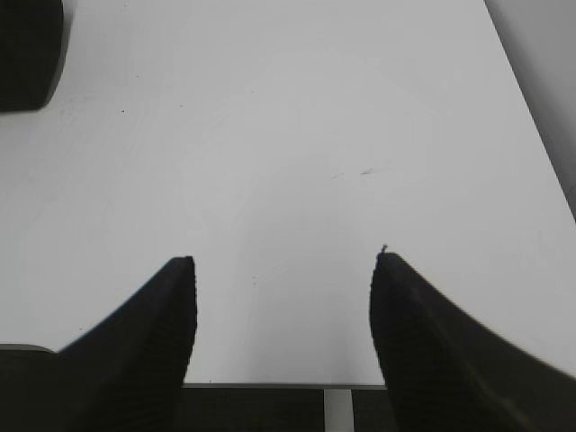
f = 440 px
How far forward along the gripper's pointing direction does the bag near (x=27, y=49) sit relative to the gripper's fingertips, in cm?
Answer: 31 cm forward.
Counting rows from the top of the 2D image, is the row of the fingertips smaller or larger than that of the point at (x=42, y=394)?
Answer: The row number is smaller for the fingertips.
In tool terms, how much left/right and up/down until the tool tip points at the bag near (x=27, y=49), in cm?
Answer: Move 22 cm to the left and 3 cm up to align with the bag near (x=27, y=49).
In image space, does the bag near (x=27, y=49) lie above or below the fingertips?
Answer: The bag near (x=27, y=49) appears above the fingertips in the shot.
